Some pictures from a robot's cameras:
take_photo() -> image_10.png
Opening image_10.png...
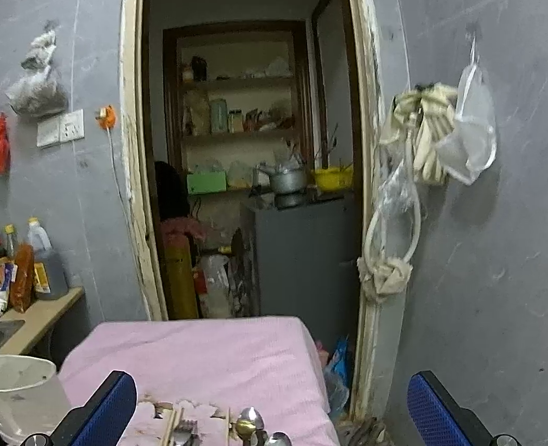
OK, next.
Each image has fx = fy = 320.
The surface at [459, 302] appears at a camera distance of 693 millimeters.
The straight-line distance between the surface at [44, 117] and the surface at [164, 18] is 1537 millimeters.
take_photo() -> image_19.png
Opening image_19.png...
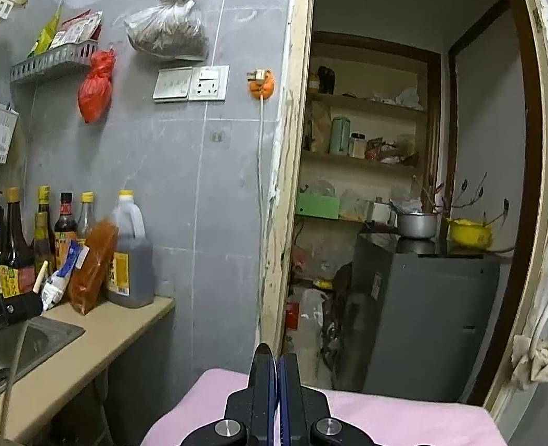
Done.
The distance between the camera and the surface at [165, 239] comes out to 701 millimeters.
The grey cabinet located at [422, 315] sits 1009 millimeters from the camera.
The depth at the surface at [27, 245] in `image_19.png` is 558 millimeters.
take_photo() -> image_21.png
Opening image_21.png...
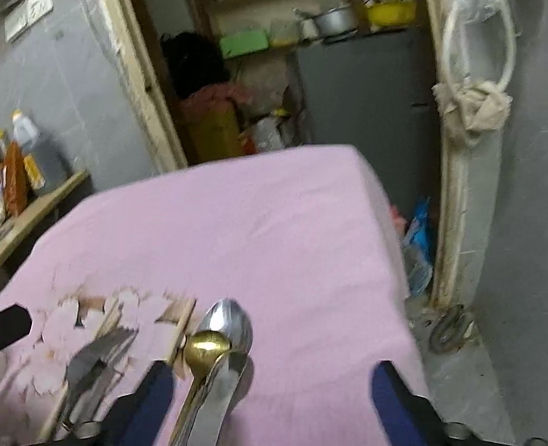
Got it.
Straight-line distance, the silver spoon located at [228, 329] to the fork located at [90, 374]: 93 millimeters.
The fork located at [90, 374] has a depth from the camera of 157 millimeters.
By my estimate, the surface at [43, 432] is 128 millimeters from the camera.
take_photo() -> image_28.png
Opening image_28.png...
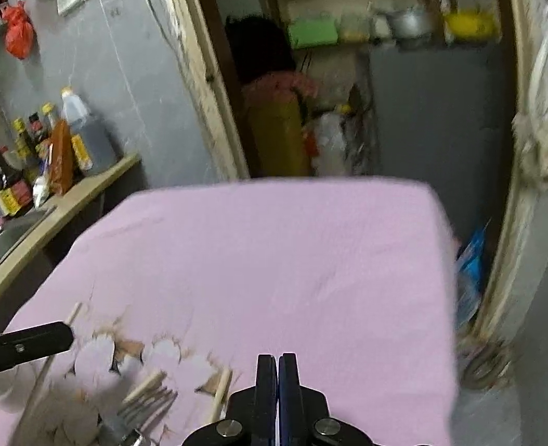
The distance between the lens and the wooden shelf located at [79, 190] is 656 millimeters.
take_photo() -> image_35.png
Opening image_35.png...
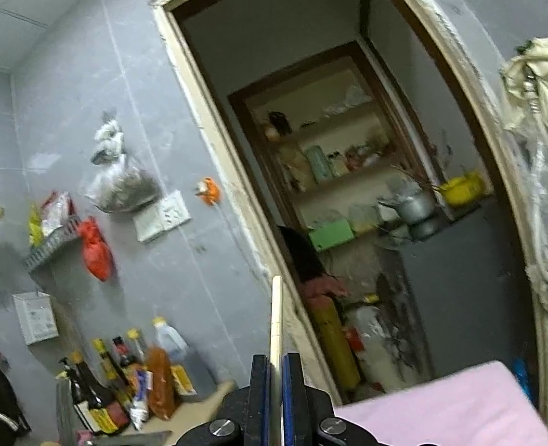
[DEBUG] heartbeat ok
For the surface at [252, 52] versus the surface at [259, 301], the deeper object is the surface at [252, 52].
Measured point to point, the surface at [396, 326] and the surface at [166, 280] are 1319 millimeters apart.
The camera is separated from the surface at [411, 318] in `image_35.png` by 1251 millimeters.
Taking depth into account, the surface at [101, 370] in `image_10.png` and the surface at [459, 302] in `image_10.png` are 816 millimeters apart.
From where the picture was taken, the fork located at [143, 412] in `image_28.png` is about 170 millimeters away.
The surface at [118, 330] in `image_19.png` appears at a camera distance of 516 millimeters.
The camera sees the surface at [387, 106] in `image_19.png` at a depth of 1812 millimeters.
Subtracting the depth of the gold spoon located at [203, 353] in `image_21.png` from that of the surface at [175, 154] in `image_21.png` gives 599 millimeters.
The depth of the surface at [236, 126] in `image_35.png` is 2084 millimeters.
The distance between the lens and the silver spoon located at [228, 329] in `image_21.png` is 176 millimeters.
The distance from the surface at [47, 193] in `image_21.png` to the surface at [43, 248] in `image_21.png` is 419 millimeters.
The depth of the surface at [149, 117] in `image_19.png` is 679 millimeters.
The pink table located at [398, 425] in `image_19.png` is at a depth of 332 millimeters.
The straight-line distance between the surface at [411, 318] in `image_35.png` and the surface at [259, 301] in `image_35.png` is 804 millimeters.
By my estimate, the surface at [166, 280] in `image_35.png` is 848 millimeters from the camera.
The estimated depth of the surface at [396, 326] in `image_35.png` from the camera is 1624 millimeters.
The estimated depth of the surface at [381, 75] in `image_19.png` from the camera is 1893 millimeters.
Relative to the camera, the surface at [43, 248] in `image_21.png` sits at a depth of 363 millimeters.
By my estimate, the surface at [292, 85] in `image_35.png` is 2067 millimeters from the camera.
